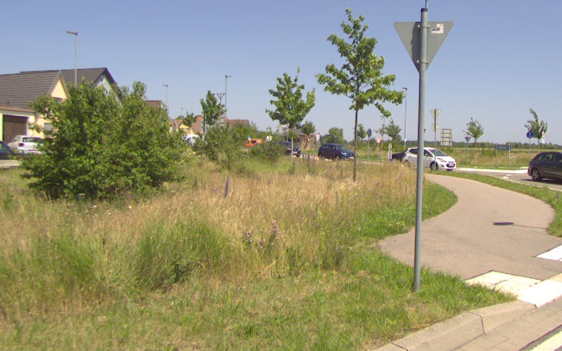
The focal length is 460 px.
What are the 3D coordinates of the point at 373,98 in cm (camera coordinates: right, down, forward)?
(329, -262, 1611)

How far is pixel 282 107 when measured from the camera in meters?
30.0

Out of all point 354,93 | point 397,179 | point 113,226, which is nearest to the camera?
point 113,226

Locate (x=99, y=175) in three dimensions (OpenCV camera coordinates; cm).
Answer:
(-340, -1, 896)

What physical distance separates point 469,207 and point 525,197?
11.2 feet

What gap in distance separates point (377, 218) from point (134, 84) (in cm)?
609

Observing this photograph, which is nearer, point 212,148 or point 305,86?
point 212,148

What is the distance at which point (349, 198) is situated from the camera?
9.52m

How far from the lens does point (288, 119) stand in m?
30.0

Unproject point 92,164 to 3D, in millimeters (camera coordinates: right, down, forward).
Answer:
(-3553, -208, 8979)

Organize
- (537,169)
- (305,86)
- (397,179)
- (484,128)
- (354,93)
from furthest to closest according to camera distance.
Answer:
1. (484,128)
2. (305,86)
3. (537,169)
4. (354,93)
5. (397,179)

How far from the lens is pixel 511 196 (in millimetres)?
14479

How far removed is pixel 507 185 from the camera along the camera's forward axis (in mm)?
17918

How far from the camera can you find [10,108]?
4383 centimetres

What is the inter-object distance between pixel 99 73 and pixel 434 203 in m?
61.9

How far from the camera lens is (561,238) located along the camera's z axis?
7.54 meters

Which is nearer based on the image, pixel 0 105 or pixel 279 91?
pixel 279 91

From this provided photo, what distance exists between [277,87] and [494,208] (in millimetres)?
20427

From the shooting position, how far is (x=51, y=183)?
382 inches

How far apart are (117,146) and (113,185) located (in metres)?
0.78

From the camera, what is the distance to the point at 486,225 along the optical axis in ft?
29.5

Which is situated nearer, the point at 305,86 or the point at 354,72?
the point at 354,72

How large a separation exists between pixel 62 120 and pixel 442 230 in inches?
286
